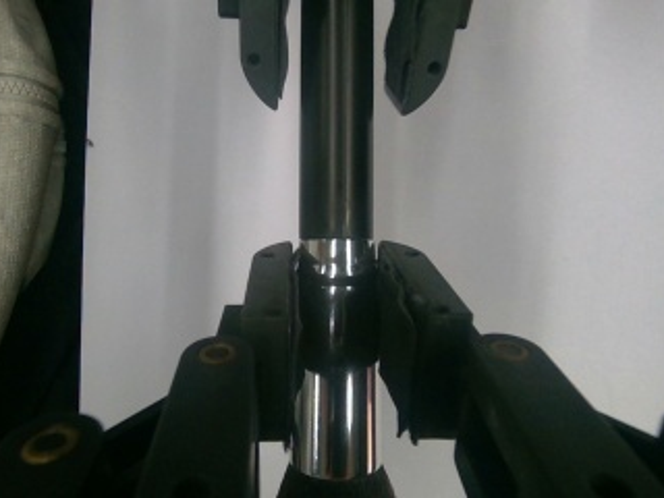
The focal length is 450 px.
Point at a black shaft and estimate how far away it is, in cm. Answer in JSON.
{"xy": [343, 156], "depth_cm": 9.1}
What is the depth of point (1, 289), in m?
0.207
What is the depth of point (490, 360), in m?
0.067
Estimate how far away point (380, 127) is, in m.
0.190
